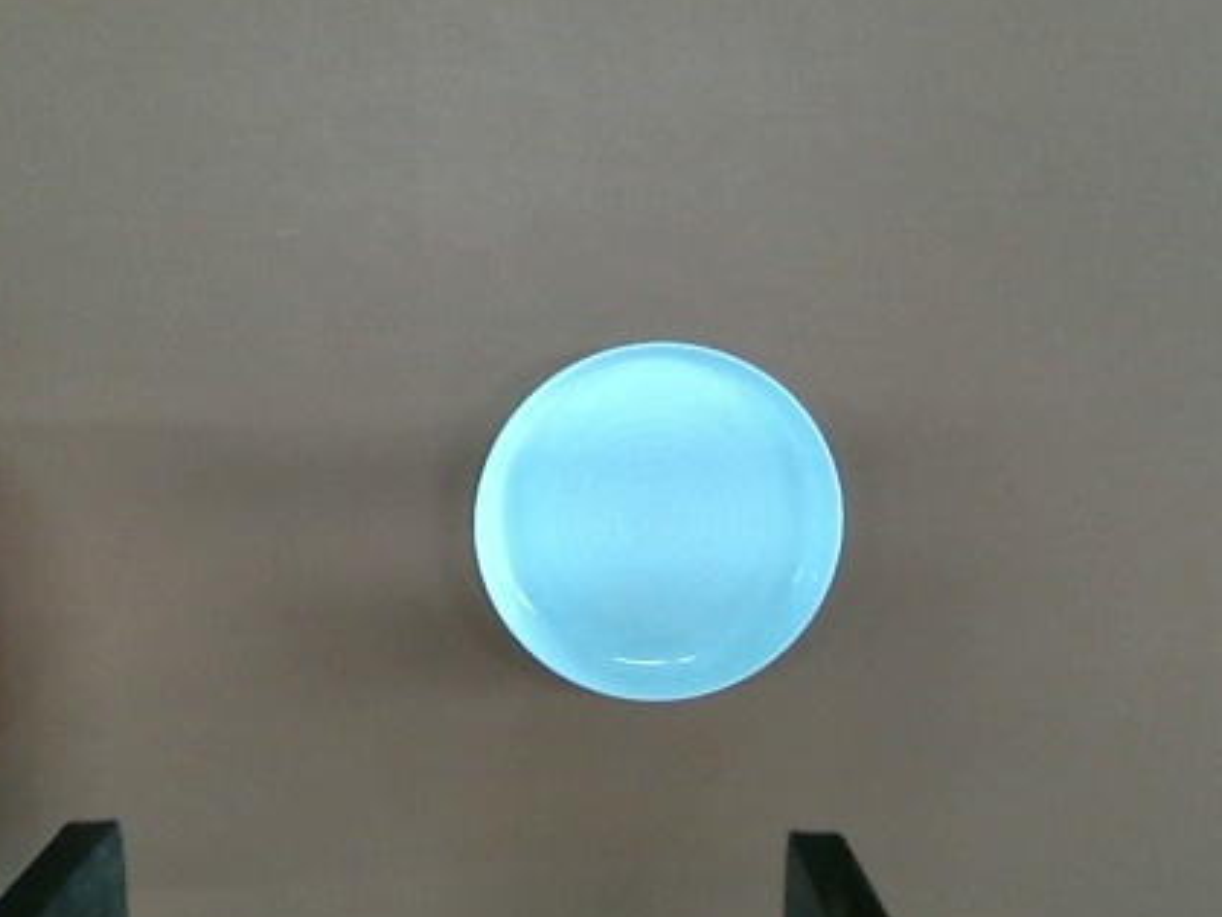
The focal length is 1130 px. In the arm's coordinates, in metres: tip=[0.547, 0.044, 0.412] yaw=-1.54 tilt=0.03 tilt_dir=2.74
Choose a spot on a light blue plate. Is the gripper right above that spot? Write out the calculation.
Light blue plate: at (661, 522)
Spot straight below the gripper: (519, 452)
Offset right in the image ≈ 0.071 m
Offset up in the image ≈ -0.038 m
Image right, in the arm's axes = (cos(yaw), sin(yaw)) = (cos(-1.54), sin(-1.54)) = (0.031, -1.000)
Image up, in the arm's axes = (-sin(yaw), cos(yaw)) = (1.000, 0.031)
Move = offset right × image right + offset up × image up = 0.071 × (0.031, -1.000) + (-0.038) × (1.000, 0.031) = (-0.036, -0.072) m
Goal = tip + move = (0.547, 0.044) + (-0.036, -0.072) = (0.511, -0.028) m
Distance to move = √((-0.036)² + (-0.072)²) = 0.080 m
Lined up (within 0.02 m)? 0.080 ≥ 0.02, so no
